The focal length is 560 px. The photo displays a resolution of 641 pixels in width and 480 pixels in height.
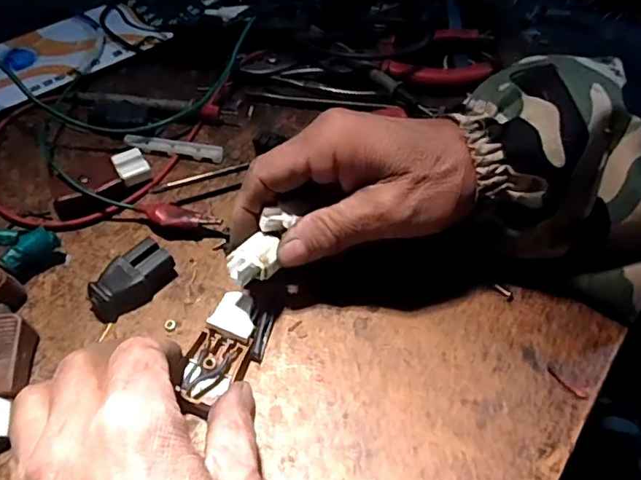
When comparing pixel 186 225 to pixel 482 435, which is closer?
pixel 482 435

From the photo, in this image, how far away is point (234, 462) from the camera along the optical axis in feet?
0.722

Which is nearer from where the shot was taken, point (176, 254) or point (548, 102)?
point (548, 102)

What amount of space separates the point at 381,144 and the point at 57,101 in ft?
0.879

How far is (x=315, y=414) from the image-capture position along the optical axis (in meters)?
0.275

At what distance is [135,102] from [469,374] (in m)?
0.283

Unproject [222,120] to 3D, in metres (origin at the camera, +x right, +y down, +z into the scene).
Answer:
(-0.068, -0.084, 0.392)

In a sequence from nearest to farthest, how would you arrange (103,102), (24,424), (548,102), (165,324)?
1. (24,424)
2. (548,102)
3. (165,324)
4. (103,102)

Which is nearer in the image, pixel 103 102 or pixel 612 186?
pixel 612 186

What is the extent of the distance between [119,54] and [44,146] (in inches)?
3.94

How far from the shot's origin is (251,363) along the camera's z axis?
0.290m

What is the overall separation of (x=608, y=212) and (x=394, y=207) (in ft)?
0.348

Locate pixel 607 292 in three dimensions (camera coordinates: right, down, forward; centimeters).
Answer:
(15.1, 2.7, 29.3)

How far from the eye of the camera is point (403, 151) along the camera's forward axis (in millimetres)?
267

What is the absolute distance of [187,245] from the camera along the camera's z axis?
13.11 inches

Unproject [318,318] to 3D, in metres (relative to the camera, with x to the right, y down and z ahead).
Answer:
(-0.001, 0.043, 0.304)

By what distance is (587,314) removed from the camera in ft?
0.997

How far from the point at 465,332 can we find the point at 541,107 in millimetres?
121

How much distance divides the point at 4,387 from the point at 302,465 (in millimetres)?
146

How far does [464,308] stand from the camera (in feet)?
1.008

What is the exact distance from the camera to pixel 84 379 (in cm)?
22.2

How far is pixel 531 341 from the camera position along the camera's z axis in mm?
295

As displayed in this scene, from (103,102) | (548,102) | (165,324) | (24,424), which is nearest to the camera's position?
(24,424)
